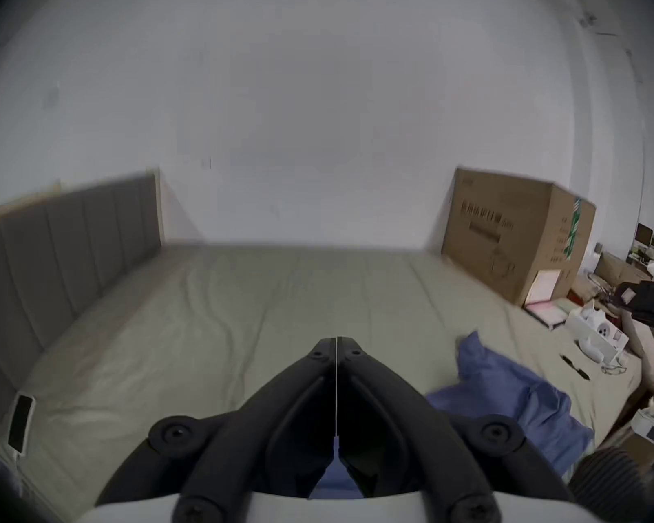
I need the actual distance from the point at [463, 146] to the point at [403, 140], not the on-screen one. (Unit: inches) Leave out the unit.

14.8

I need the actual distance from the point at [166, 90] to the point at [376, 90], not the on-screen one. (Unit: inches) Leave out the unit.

40.3

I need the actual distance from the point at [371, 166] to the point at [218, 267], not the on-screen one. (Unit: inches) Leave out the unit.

31.7

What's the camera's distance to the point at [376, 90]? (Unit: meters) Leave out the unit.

0.867

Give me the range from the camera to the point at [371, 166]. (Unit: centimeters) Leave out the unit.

101.3

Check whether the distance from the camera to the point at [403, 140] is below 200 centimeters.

Yep

